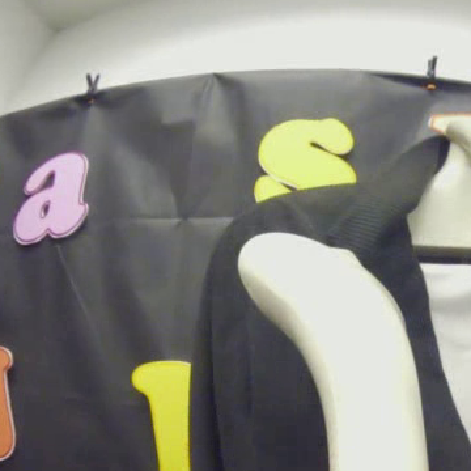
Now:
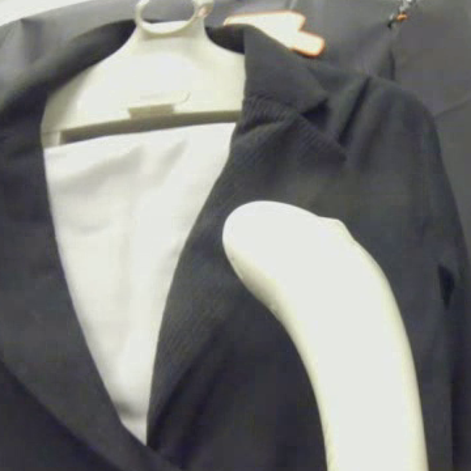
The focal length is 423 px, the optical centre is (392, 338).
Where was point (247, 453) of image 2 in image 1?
out of view
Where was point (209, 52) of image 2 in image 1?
out of view
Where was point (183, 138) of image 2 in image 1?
out of view
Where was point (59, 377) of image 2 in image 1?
[461, 469]
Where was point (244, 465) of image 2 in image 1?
out of view
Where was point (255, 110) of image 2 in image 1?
out of view
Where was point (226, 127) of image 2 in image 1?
out of view
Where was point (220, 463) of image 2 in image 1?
out of view
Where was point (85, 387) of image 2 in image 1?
out of view
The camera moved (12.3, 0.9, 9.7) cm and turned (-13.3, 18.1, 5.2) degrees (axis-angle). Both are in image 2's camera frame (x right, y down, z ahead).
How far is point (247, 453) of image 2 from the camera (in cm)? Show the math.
Match in image 1: out of view, so can't triangulate
Estimated depth: about 22.4 cm
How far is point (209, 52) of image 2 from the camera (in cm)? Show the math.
Match in image 1: out of view, so can't triangulate
Estimated depth: about 20.4 cm
